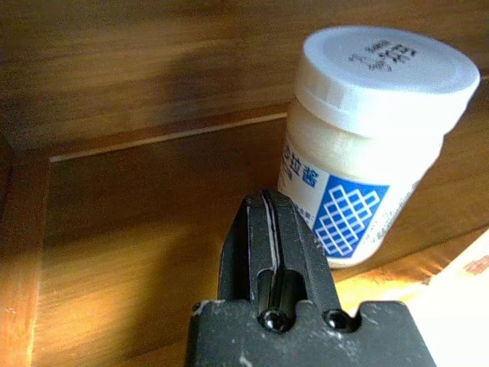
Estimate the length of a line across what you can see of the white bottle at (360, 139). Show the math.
Physical span ≈ 5.3 cm
Opposite edges: (293, 101), (422, 175)
Apparent span = √((422 - 293)² + (175 - 101)²) = 149 px
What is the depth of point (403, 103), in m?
0.08
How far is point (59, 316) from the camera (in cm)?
12.3
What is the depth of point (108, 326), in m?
0.12
